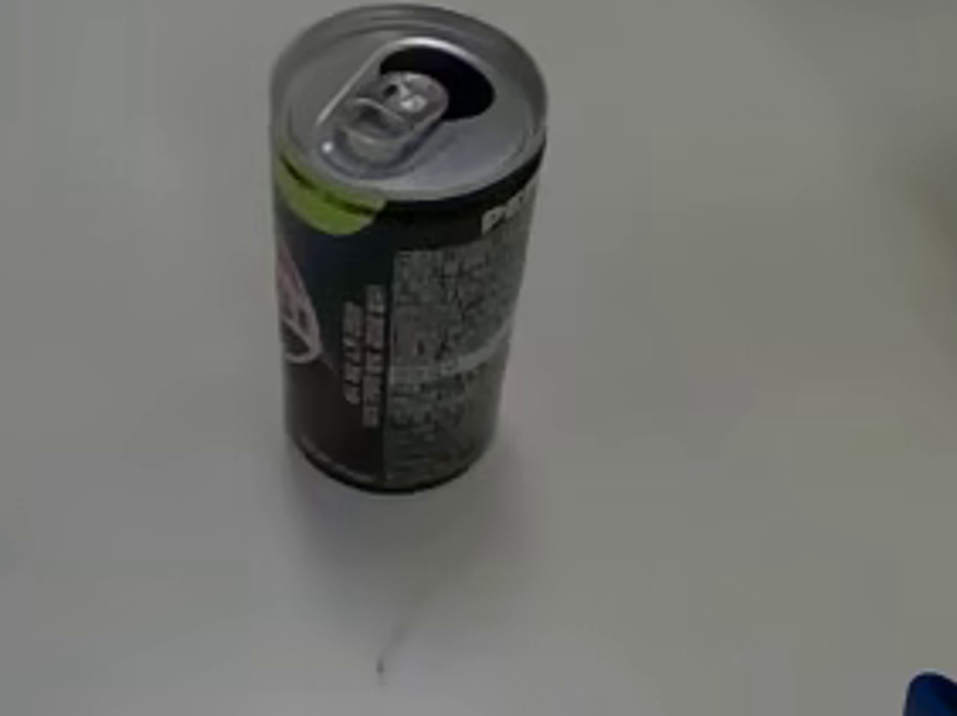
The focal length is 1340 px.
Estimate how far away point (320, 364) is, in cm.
27.9
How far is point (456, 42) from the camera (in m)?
0.257
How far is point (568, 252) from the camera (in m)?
0.362
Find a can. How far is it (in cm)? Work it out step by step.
Pixel: (405, 181)
Endpoints: (276, 247), (524, 247)
Size in the image = 524 - 276 = 248 px
Real size ≈ 4.8 cm
Depth = focal length · real size / size in the image = 1340 · 4.8 / 248 = 25.9 cm
